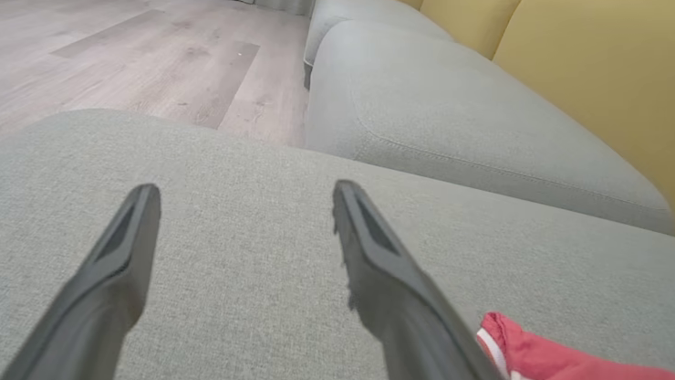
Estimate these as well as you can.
Pixel (62, 350) is at a depth of 0.059 m.
Of pixel (583, 187) and pixel (290, 197), the one sitting further away is pixel (583, 187).
Pixel (239, 52) appears at a camera distance of 2.176 m.
Comparing pixel (292, 106) with pixel (46, 201), the nearer to the camera is pixel (46, 201).
